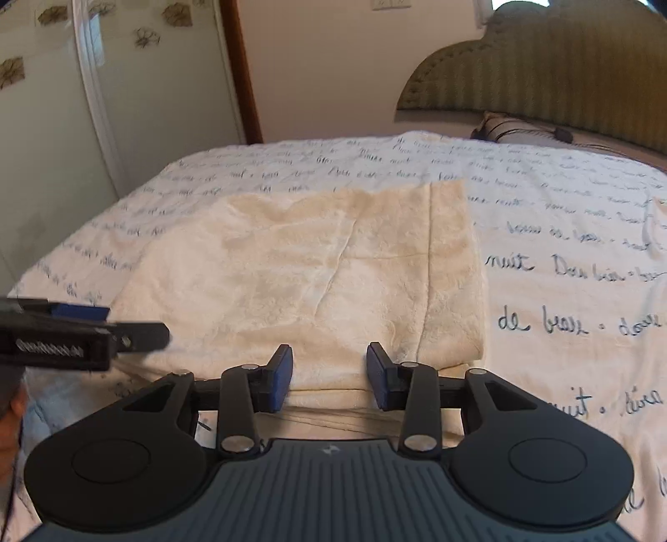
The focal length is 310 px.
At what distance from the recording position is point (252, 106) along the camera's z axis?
138.7 centimetres

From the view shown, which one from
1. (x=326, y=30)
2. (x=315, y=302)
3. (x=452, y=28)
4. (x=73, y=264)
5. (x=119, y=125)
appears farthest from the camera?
(x=326, y=30)

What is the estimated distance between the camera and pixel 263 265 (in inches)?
9.44

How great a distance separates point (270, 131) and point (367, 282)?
153.2cm

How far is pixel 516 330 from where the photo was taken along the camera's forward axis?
0.180 metres

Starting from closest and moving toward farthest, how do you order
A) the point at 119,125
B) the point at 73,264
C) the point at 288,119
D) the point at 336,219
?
the point at 336,219, the point at 73,264, the point at 119,125, the point at 288,119

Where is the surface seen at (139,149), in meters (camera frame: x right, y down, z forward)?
(-0.681, -0.464, 0.889)

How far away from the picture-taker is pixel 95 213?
75.8 cm

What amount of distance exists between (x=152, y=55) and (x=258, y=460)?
134.6 cm

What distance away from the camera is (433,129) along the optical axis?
3.989 ft

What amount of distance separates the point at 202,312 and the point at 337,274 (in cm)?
9.8

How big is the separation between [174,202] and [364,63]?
3.729 feet

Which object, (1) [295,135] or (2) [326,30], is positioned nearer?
(2) [326,30]

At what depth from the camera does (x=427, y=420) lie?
6.5 cm

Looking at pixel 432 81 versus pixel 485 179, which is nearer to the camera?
pixel 485 179

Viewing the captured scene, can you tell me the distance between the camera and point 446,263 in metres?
0.195

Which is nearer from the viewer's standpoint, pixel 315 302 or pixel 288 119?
pixel 315 302

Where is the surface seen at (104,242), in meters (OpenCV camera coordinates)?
(-0.342, -0.056, 0.378)

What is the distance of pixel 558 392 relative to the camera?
139 mm

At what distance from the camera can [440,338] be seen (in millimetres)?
143

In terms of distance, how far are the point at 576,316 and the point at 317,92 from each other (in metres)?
1.452

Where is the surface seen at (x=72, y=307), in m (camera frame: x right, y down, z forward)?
(-0.208, 0.022, 0.187)

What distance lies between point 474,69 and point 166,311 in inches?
53.56
